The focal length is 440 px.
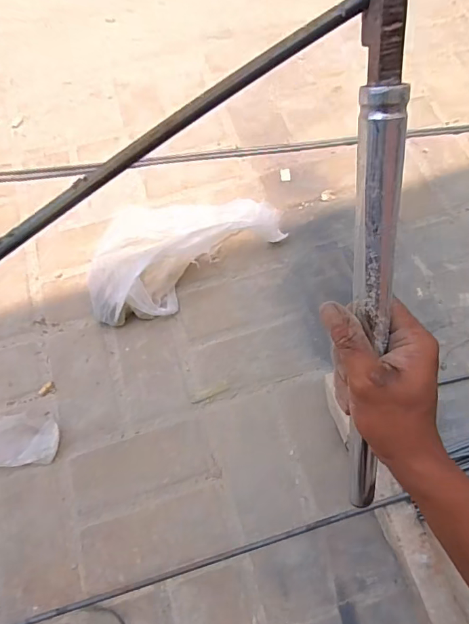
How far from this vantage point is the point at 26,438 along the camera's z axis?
0.67 m

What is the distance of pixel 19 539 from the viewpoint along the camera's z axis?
61.7cm

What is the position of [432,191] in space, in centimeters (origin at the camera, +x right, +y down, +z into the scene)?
(39.0, -22.3, 85.7)

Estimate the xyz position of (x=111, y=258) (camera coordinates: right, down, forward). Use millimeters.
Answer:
(-188, -71, 758)

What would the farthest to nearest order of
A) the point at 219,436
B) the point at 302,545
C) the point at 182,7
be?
the point at 182,7 → the point at 219,436 → the point at 302,545

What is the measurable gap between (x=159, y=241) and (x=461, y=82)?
788 mm

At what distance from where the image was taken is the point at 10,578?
588 millimetres

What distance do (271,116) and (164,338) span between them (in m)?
0.56

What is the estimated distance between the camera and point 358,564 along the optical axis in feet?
1.71

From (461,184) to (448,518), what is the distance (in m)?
0.76

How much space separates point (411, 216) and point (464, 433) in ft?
1.34

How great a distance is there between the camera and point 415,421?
0.28 metres

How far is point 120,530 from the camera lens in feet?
1.96

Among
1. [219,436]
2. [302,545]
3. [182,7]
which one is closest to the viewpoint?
[302,545]

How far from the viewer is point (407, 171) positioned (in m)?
0.88

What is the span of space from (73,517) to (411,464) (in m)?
0.52

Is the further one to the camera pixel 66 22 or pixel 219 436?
pixel 66 22

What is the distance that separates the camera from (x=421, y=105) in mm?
977

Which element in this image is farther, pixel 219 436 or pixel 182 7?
pixel 182 7

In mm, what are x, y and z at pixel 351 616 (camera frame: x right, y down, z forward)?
(148, 391, 491)

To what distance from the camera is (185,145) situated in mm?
981

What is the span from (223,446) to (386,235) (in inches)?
18.25
